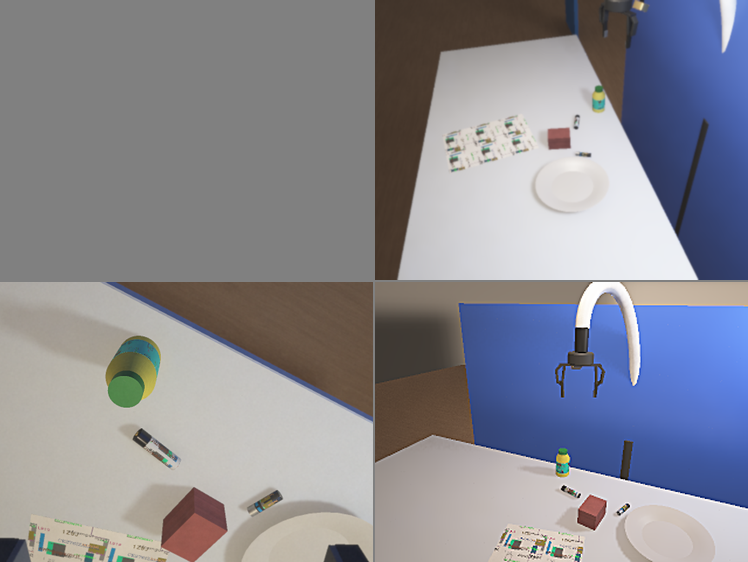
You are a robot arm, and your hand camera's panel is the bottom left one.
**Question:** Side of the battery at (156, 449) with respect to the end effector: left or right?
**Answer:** left

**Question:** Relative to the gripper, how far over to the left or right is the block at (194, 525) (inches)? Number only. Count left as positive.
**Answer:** -0.5

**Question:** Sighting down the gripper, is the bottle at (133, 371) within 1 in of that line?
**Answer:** Nope.

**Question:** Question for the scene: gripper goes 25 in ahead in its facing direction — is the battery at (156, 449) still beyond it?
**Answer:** Nope.

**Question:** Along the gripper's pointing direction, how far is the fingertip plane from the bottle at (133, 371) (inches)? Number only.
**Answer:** 7.8

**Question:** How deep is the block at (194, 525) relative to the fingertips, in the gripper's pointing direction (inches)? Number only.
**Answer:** 9.3

